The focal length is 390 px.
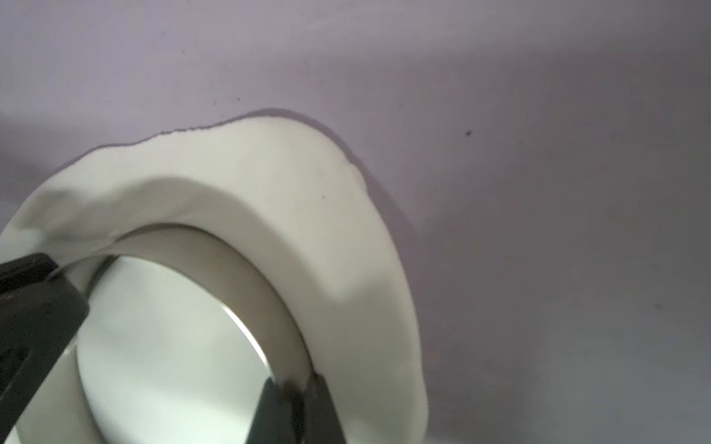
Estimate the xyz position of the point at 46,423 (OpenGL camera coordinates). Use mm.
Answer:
(-86, -52, -103)

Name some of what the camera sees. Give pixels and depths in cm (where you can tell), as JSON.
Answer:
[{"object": "dough", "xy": [278, 190], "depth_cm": 8.9}, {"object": "ring cutter", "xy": [211, 259]}, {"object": "metal ring", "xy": [247, 274]}]

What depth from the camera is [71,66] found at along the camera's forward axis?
0.305 ft

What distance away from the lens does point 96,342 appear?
0.105 m

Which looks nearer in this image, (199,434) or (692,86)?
(692,86)

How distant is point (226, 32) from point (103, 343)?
0.284ft

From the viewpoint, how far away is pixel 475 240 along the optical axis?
9.2 centimetres

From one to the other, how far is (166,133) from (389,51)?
0.057m

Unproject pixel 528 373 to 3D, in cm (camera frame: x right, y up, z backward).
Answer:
(3.7, -3.0, -9.8)

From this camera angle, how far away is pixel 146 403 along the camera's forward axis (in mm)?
107

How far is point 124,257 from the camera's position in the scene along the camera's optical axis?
9.7 centimetres

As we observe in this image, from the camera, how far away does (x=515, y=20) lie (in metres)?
0.081

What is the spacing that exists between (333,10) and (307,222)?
45 mm

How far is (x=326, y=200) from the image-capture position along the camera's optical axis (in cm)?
8.8

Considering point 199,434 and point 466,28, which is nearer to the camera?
point 466,28

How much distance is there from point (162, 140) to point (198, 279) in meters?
0.034

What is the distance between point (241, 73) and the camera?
89 millimetres
